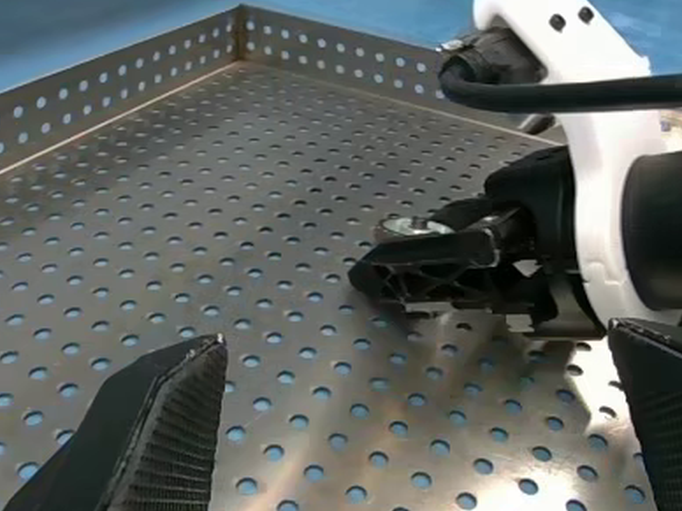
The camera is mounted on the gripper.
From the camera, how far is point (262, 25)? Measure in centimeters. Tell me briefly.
Estimated at 47.8 centimetres.
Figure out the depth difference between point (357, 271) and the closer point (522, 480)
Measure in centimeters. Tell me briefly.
By about 5.6 centimetres.
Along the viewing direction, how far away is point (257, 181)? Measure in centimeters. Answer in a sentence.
It's 35.3 centimetres away.
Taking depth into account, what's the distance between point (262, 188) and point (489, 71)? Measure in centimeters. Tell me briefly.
approx 18.3 centimetres
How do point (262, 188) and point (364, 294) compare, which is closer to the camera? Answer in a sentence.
Point (364, 294) is closer to the camera.
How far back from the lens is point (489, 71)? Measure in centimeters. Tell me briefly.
18.3 centimetres from the camera.
